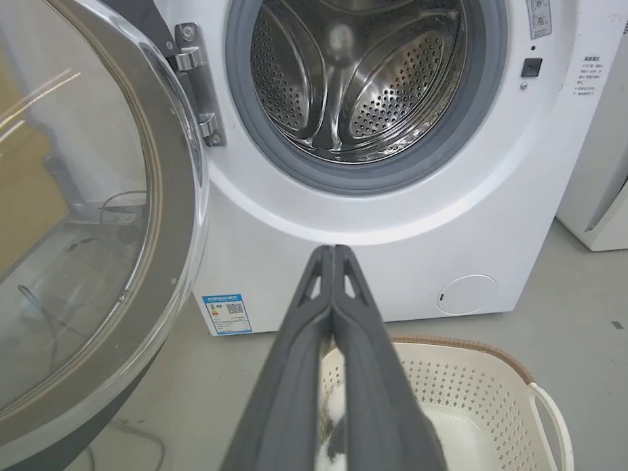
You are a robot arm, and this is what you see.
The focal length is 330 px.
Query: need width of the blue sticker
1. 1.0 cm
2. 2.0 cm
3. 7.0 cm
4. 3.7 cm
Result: 3.
